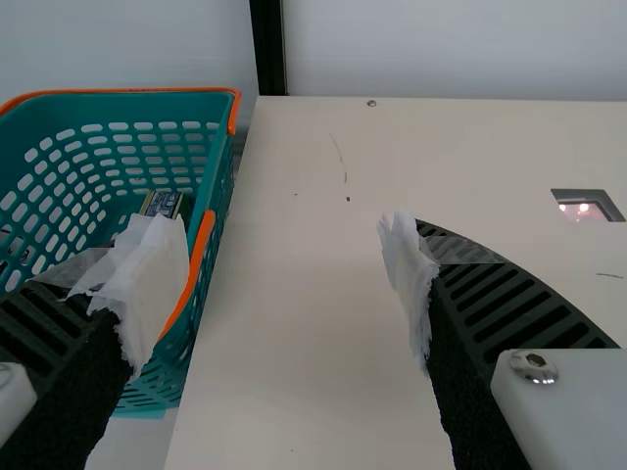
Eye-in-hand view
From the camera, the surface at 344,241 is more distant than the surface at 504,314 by 304 millimeters.
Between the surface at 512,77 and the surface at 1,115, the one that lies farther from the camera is the surface at 512,77.
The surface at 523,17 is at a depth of 537 millimeters.
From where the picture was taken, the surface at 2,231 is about 421 millimeters away.
